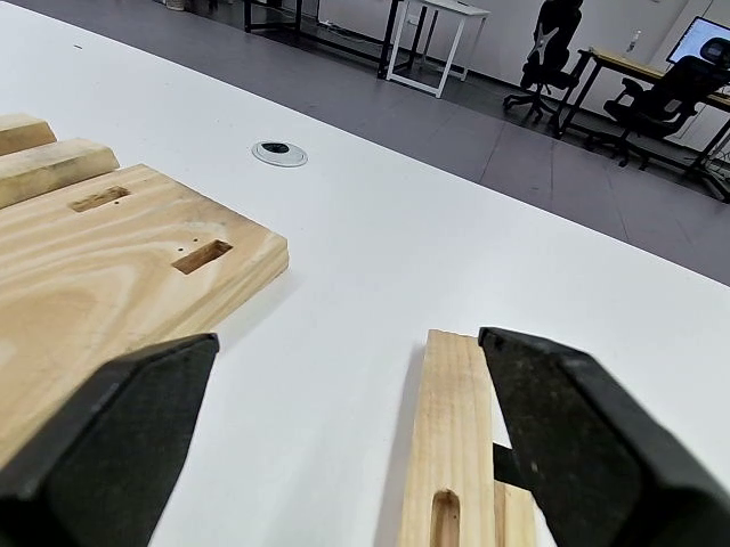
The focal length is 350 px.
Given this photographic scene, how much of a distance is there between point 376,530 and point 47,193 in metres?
0.28

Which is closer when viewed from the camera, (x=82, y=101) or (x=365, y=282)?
(x=365, y=282)

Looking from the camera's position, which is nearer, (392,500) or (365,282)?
(392,500)

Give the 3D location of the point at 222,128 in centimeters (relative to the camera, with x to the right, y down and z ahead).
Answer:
(-14.8, -18.7, 37.3)

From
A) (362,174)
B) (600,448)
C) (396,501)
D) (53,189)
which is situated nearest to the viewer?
(600,448)

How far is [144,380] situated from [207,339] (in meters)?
0.03

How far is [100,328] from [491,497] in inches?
7.14

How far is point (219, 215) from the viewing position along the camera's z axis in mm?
227

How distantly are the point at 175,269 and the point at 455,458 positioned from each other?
16.9cm

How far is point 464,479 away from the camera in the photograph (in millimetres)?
141

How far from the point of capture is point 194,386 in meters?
0.09

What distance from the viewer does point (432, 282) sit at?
0.27 metres

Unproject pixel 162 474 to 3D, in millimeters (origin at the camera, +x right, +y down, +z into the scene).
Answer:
(-41, 36, 72)

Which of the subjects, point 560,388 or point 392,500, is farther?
point 392,500

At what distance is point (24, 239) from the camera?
0.18m

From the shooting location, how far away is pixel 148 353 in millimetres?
73

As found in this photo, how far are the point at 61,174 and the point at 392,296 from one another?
238 millimetres

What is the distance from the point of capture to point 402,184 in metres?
0.36

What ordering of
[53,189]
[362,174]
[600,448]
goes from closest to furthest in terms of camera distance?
[600,448], [53,189], [362,174]

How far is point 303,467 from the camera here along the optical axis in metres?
0.15

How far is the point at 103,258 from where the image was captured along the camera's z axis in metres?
0.18

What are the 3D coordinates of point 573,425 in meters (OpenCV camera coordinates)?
(0.038, 0.022, 0.062)

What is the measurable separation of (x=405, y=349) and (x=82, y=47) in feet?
2.00
